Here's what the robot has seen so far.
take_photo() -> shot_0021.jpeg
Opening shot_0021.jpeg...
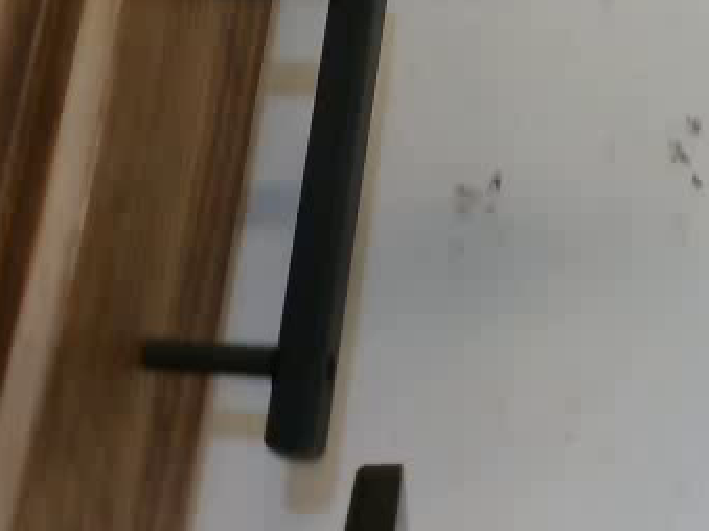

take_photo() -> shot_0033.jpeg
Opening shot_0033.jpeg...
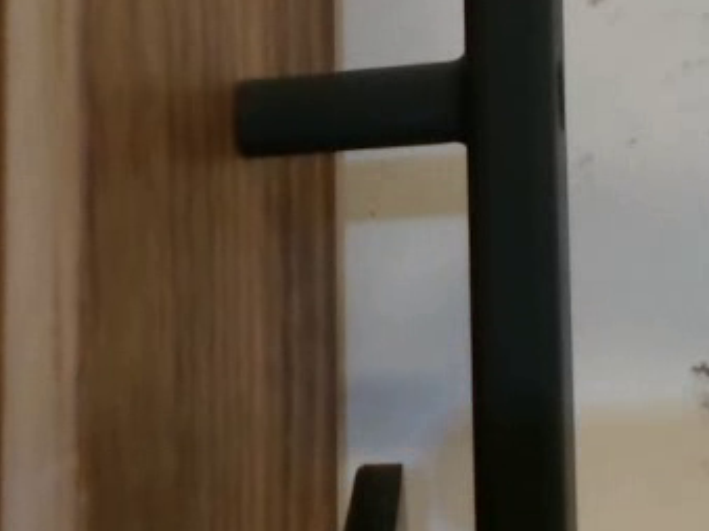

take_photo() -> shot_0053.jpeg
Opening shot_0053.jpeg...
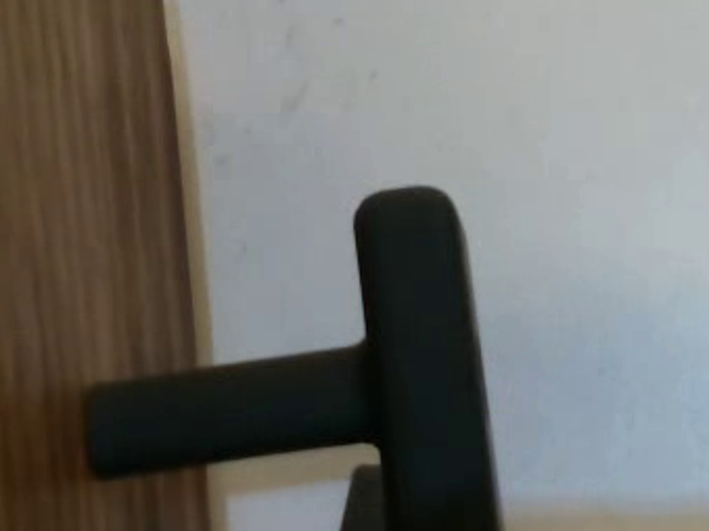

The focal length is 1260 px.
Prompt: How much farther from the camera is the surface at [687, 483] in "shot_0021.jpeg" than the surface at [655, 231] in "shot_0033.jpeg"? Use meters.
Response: 0.129 metres

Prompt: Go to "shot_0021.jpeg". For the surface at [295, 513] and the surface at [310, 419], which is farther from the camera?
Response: the surface at [295, 513]

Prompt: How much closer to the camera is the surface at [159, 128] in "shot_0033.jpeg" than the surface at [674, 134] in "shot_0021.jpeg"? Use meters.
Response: 0.234 metres

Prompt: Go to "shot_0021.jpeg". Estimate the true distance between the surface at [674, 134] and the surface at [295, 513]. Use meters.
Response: 0.182 metres

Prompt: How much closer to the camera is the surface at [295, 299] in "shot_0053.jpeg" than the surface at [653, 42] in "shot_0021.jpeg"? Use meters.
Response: 0.194 metres

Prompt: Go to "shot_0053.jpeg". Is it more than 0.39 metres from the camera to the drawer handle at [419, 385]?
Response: no

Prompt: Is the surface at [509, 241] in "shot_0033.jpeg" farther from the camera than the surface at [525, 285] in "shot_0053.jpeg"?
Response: no

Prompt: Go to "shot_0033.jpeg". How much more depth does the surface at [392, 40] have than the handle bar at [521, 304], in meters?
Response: 0.091 metres

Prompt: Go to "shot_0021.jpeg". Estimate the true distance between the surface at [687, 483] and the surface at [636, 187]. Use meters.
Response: 0.102 metres

